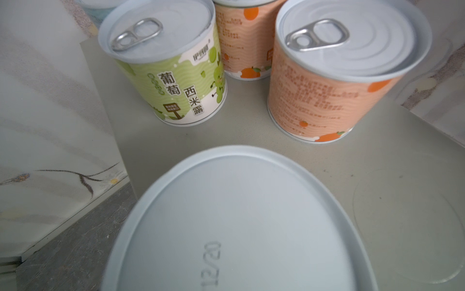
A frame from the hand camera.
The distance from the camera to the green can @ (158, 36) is 3.9 inches.
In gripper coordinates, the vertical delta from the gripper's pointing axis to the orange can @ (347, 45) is 3.6 inches up.
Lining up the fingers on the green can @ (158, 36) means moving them 1.9 inches to the left and 3.9 inches up.
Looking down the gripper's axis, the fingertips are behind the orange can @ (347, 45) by 1.3 inches.
